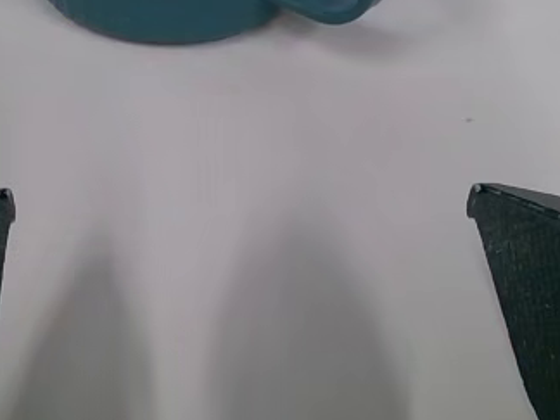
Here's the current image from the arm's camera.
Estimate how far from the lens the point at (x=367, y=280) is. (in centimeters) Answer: approx. 13.3 centimeters
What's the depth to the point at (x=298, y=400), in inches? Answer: approx. 4.6 inches
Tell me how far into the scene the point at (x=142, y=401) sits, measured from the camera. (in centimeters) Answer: approx. 11.1 centimeters
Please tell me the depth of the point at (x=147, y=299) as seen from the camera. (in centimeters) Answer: approx. 12.4 centimeters
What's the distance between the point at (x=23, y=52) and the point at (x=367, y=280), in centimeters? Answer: approx. 10.3 centimeters
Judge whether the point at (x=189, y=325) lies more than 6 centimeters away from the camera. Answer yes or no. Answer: yes
